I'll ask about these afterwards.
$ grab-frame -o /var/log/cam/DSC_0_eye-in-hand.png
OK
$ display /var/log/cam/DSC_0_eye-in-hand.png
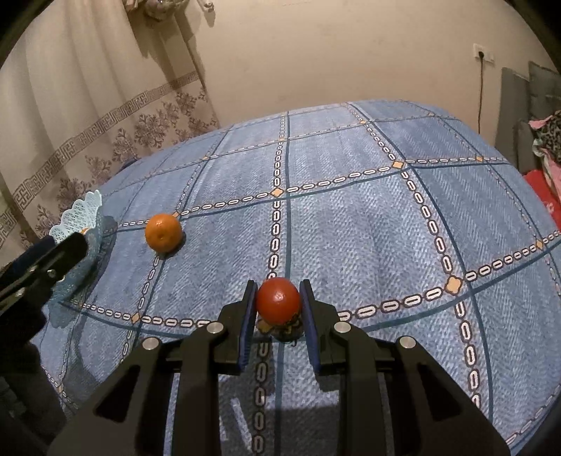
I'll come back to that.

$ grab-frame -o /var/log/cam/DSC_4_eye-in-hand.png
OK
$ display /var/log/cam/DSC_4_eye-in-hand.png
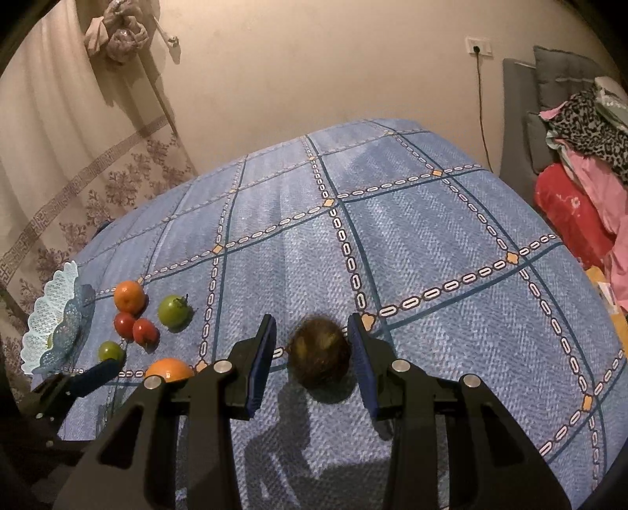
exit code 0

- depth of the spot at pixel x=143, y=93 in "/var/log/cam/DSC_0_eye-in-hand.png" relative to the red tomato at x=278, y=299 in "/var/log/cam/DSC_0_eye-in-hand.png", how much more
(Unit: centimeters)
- 41.3 centimetres
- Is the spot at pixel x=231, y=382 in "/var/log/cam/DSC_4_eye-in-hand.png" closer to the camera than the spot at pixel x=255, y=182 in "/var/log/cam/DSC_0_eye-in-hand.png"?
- yep
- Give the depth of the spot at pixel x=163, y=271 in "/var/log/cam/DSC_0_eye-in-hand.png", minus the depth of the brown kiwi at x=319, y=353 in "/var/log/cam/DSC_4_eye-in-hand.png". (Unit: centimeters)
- 8.8 centimetres
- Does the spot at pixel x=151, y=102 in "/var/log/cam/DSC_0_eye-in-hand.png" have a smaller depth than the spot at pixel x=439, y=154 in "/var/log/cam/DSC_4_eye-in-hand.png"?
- nope
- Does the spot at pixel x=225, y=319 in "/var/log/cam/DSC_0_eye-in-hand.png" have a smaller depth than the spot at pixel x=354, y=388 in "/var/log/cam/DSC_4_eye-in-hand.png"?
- yep
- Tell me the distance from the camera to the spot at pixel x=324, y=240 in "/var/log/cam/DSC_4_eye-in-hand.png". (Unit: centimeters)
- 20.6 centimetres
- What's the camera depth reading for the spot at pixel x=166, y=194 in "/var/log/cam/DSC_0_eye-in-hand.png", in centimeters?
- 27.8 centimetres
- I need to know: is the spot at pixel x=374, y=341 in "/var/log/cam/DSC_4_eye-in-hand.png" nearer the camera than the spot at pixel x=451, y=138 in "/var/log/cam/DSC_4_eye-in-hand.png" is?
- yep
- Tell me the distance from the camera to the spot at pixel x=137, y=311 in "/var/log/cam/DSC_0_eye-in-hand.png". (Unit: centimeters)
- 15.9 centimetres
